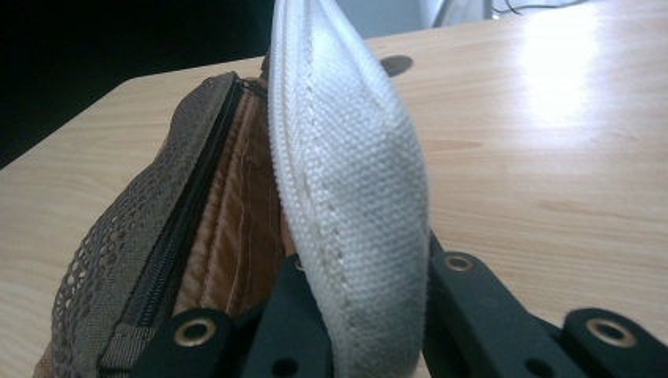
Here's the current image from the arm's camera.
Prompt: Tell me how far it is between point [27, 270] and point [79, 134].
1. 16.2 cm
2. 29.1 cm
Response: 2.

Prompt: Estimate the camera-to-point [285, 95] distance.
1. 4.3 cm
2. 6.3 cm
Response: 2.

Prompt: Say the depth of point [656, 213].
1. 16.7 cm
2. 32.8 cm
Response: 1.

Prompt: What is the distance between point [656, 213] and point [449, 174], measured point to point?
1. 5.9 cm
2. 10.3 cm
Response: 2.

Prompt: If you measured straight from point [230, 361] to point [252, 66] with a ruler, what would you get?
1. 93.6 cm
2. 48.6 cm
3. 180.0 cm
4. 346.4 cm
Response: 2.

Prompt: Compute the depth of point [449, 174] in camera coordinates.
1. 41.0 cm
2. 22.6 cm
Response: 2.

